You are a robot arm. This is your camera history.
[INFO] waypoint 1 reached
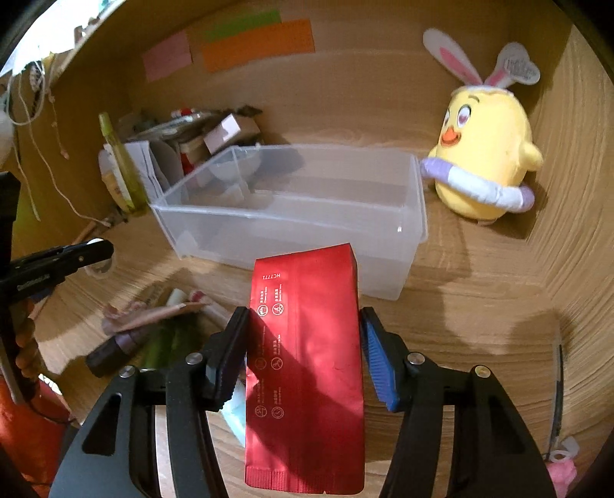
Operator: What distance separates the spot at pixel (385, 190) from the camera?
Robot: 28.1 cm.
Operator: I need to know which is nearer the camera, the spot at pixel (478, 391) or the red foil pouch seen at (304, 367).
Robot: The spot at pixel (478, 391).
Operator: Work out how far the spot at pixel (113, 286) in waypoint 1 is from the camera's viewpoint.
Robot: 24.3 cm.
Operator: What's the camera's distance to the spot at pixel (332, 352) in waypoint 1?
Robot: 9.5 cm.
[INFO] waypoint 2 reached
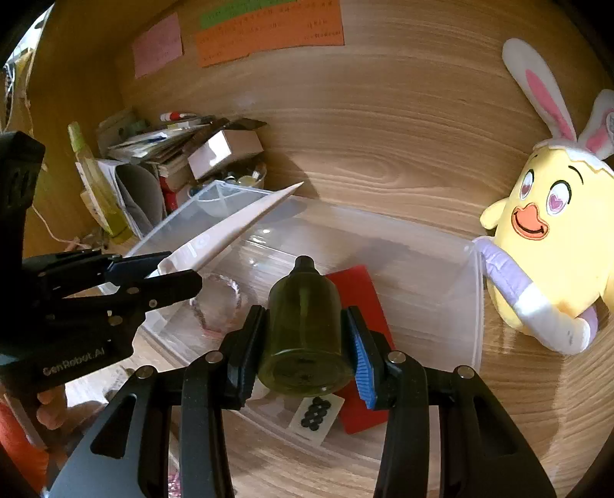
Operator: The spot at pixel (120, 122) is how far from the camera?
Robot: 29.7 cm.
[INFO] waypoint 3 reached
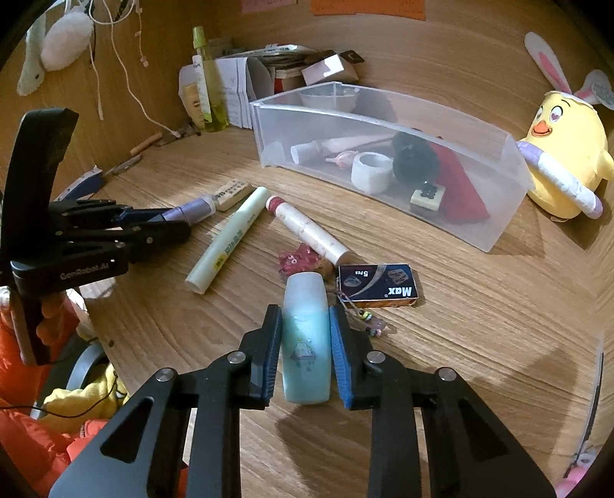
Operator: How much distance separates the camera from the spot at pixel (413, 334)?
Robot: 12.1 cm.
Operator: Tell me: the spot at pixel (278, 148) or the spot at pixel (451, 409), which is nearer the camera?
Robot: The spot at pixel (451, 409).
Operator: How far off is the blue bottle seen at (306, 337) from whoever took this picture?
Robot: 10.0 cm.
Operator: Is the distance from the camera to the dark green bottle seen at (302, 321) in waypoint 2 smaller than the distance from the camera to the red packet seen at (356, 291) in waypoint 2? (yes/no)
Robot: Yes.
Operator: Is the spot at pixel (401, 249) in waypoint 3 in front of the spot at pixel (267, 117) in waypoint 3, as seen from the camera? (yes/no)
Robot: Yes.
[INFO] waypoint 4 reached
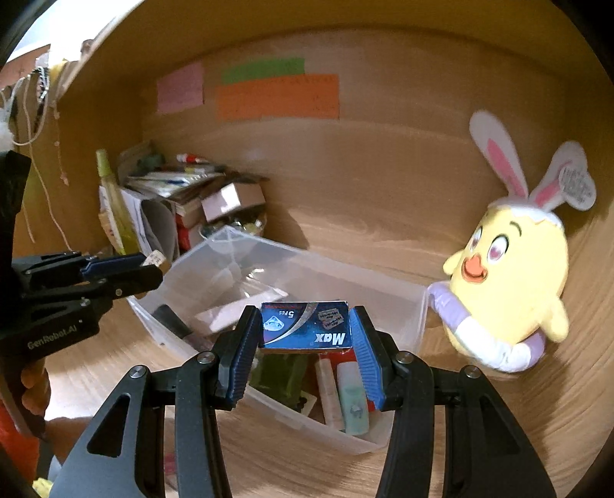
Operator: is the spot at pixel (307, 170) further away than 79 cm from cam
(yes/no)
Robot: No.
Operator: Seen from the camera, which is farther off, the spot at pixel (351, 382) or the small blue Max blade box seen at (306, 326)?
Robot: The spot at pixel (351, 382).
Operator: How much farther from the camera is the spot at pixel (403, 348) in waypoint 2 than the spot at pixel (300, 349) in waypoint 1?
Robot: 7.3 cm.
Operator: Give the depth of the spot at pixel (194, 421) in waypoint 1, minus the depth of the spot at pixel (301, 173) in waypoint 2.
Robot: -26.2 cm.
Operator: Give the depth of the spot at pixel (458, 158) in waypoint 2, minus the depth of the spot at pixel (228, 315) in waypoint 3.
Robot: 6.8 cm.
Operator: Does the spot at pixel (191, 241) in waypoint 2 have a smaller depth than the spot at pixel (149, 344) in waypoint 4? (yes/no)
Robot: Yes.
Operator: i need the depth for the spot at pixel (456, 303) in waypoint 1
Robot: 17.7 cm.
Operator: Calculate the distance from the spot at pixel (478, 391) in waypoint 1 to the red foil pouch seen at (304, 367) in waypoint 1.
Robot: 7.0 cm.
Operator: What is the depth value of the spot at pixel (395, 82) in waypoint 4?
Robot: 21.3 cm.
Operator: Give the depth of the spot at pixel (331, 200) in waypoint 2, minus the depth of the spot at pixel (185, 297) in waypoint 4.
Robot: 6.0 cm.
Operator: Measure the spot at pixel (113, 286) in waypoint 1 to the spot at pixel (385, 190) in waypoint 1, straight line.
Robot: 38.4 cm.
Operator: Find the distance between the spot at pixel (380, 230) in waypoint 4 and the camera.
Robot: 33.1 cm.
